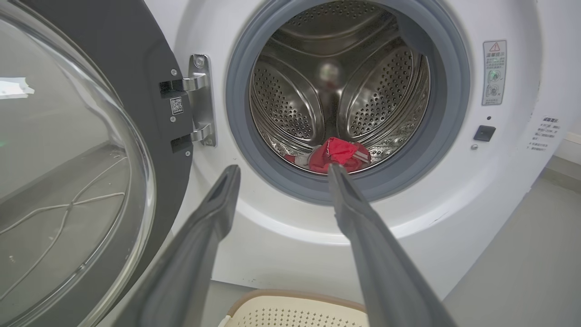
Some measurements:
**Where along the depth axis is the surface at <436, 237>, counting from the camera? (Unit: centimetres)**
38.6

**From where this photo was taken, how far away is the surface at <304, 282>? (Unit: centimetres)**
50.4

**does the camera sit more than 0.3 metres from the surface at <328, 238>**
Yes

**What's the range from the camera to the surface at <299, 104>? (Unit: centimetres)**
71.2

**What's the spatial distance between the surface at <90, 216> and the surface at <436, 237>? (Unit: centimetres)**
51.0

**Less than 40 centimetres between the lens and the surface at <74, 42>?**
Yes

